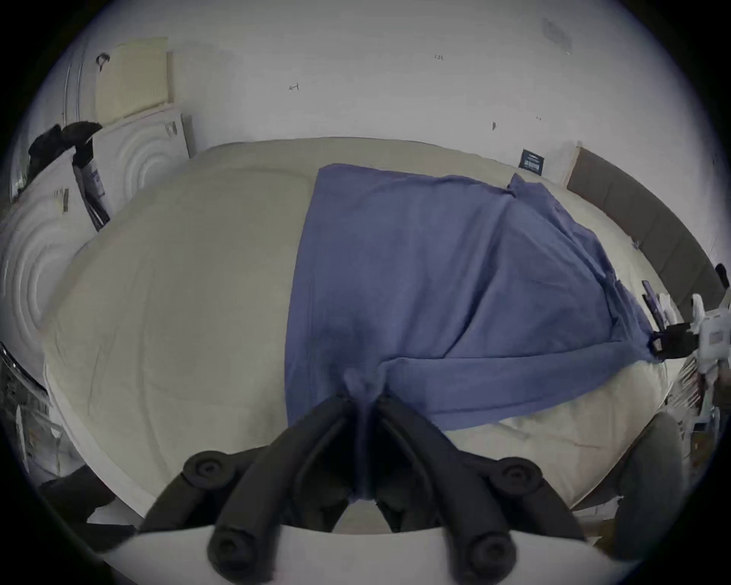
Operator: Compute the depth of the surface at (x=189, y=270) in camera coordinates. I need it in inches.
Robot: Roughly 7.5 inches.
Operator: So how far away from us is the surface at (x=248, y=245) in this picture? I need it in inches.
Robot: 8.5 inches or so.
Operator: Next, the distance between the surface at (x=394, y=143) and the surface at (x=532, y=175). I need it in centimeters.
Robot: Close to 73.6 centimeters.
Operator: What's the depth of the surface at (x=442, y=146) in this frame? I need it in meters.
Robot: 0.862 meters, roughly.
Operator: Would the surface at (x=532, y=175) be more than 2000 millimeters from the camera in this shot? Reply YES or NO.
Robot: NO.
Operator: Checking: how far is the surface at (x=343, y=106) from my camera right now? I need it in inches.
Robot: The depth is 29.0 inches.
